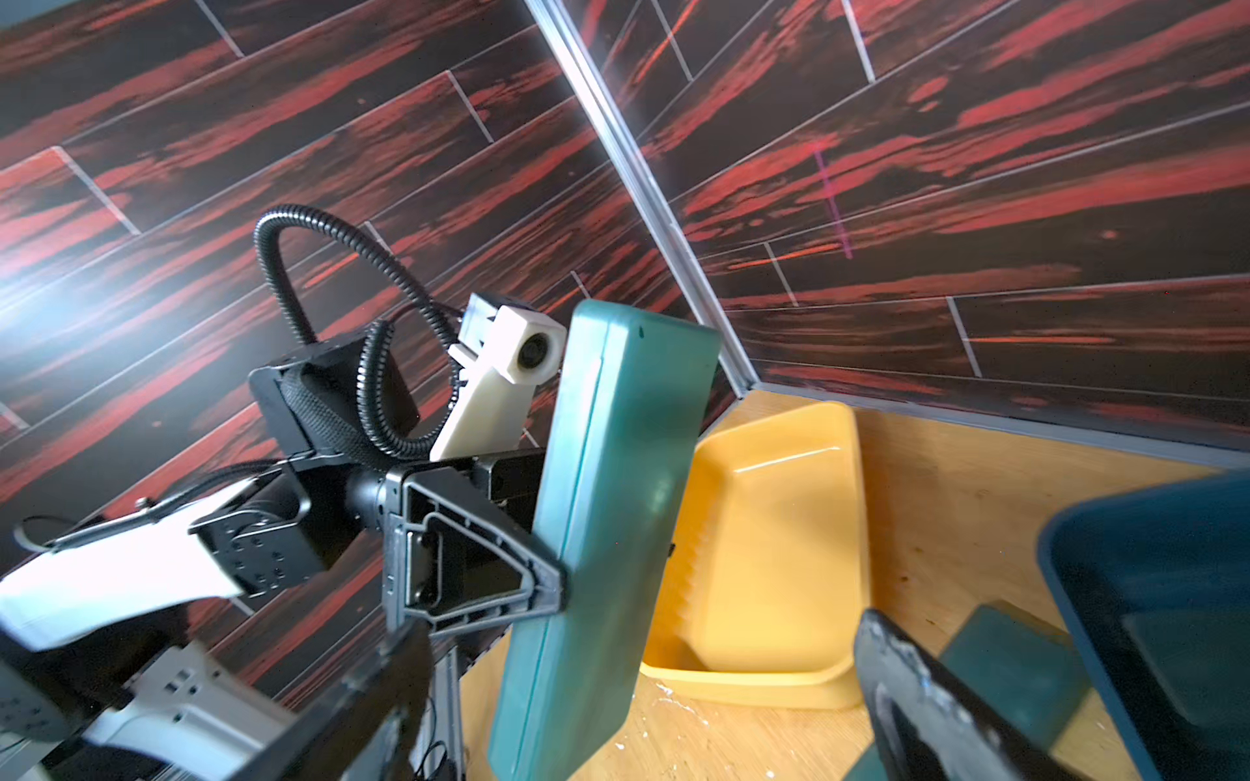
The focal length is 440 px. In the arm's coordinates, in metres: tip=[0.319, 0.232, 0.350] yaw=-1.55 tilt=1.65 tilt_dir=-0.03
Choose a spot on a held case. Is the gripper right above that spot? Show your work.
Held case: at (609, 540)
Spot straight below the gripper: below the picture
Offset right in the picture ~ -0.030 m
Offset up in the picture ~ 0.070 m
Picture right, in the arm's axes = (cos(yaw), sin(yaw)) = (cos(-1.55), sin(-1.55)) = (0.021, -1.000)
Picture up, in the arm's axes = (-sin(yaw), cos(yaw)) = (1.000, 0.021)
Move = offset right * picture right + offset up * picture up = -0.030 * (0.021, -1.000) + 0.070 * (1.000, 0.021) = (0.069, 0.031) m
Target = tip + move = (0.319, 0.232) + (0.069, 0.031) = (0.388, 0.263) m
Distance to move = sqrt(0.069**2 + 0.031**2) = 0.076 m
Lined up (within 0.02 m)? 0.076 >= 0.02, so no
